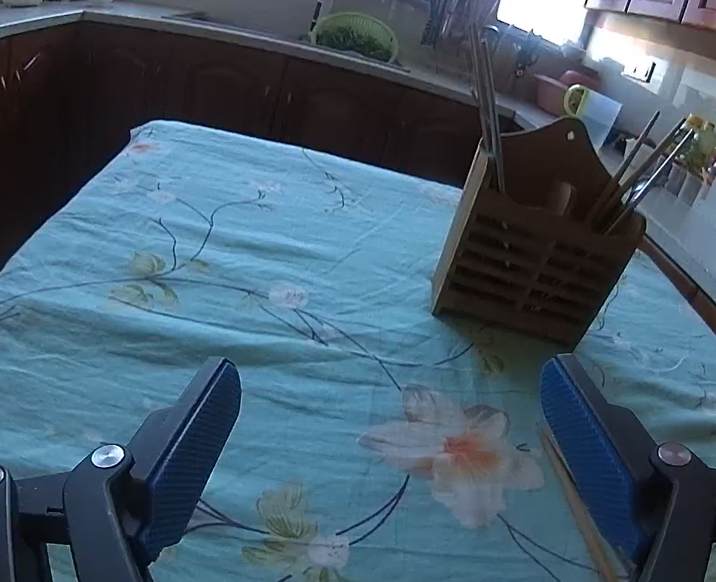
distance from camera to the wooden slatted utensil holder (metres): 0.377
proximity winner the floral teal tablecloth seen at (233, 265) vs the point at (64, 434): point at (64, 434)
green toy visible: NO
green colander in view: YES
